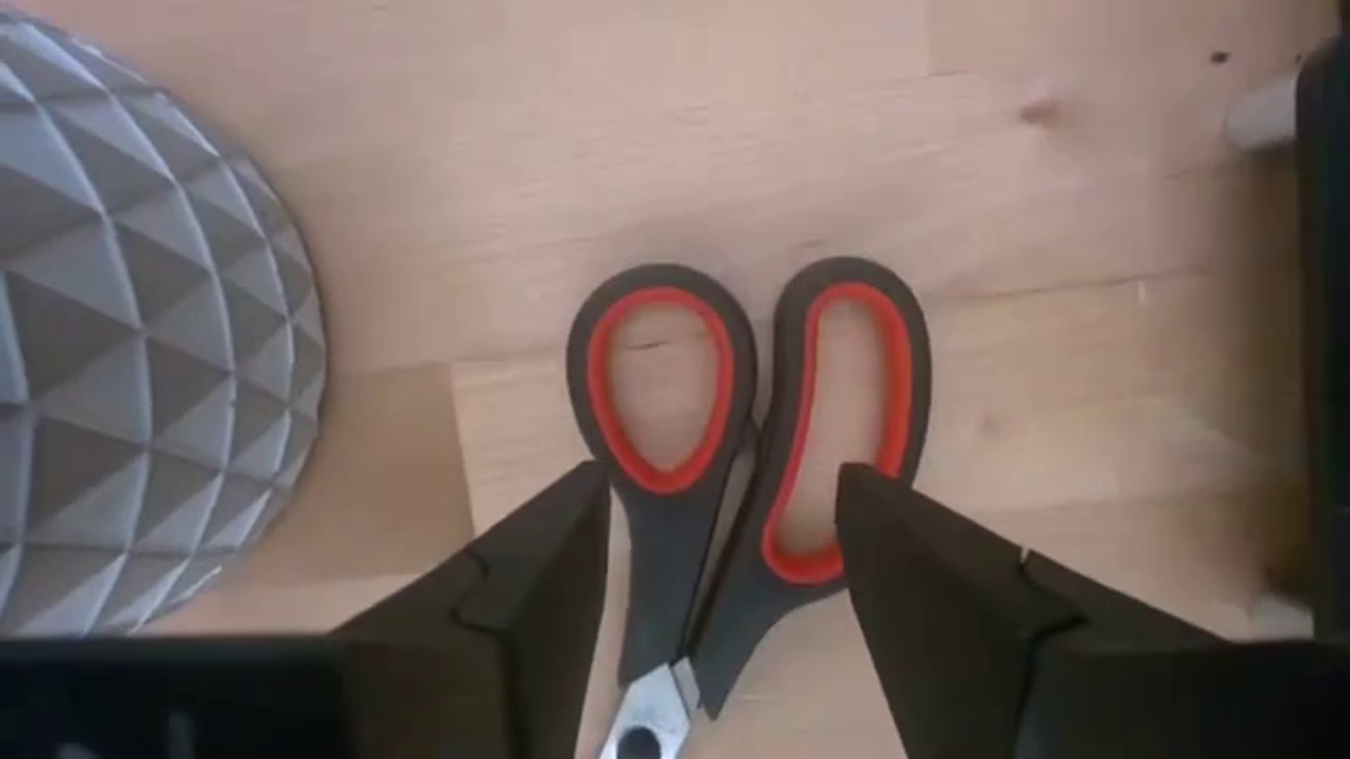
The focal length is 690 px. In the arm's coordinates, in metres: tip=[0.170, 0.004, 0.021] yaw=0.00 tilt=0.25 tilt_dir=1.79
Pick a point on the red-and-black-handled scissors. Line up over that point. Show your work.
Red-and-black-handled scissors: pixel (741, 422)
Going straight down, the gripper lands at: (735, 446)
Offset right in the picture ~ 0.002 m
Offset up in the picture ~ 0.005 m
Picture right, in the arm's axes = (cos(yaw), sin(yaw)) = (cos(0.00), sin(0.00)) = (1.000, 0.000)
Picture up, in the arm's axes = (-sin(yaw), cos(yaw)) = (0.000, 1.000)
Move = offset right * picture right + offset up * picture up = 0.002 * (1.000, 0.000) + 0.005 * (0.000, 1.000) = (0.002, 0.005) m
New position = tip + move = (0.170, 0.004) + (0.002, 0.005) = (0.172, 0.009) m
Distance to move = sqrt(0.002**2 + 0.005**2) = 0.005 m
Lined up to begin with (within 0.02 m)? 0.005 < 0.02, so yes
